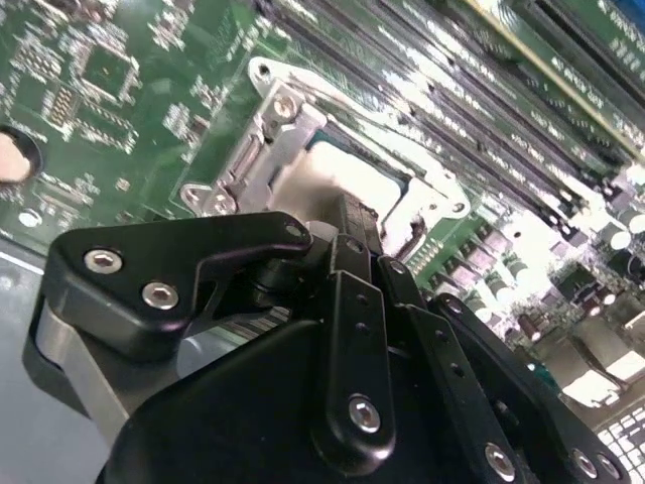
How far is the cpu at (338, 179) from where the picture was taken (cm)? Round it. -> Roughly 15 cm from the viewpoint.
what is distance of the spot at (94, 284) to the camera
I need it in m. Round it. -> Estimated at 0.07 m.
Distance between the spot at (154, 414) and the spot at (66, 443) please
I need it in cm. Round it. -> Approximately 26 cm.
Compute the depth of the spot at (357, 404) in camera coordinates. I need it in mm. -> It's 66 mm away.
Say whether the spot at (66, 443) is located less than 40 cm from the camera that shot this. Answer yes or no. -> Yes
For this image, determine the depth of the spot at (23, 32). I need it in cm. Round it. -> The spot at (23, 32) sits about 13 cm away.
